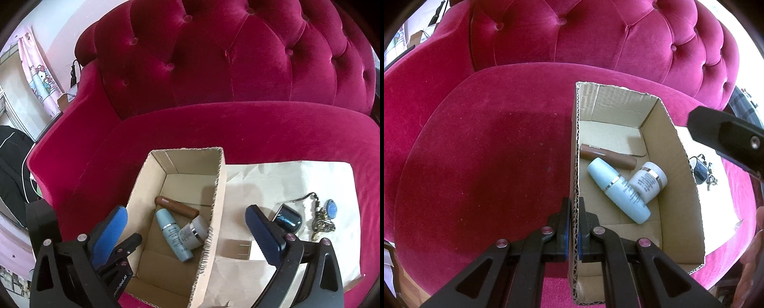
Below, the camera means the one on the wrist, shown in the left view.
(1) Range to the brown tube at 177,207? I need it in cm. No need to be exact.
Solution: approx. 21 cm
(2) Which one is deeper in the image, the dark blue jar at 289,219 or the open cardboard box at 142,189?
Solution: the open cardboard box
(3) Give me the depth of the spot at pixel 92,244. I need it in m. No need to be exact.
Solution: approx. 0.06 m
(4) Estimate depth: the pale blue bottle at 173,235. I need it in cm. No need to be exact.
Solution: approx. 18 cm
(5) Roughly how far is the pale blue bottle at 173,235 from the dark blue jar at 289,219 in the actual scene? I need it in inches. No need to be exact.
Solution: approx. 6 in
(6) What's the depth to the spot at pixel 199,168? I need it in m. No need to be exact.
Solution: approx. 0.23 m
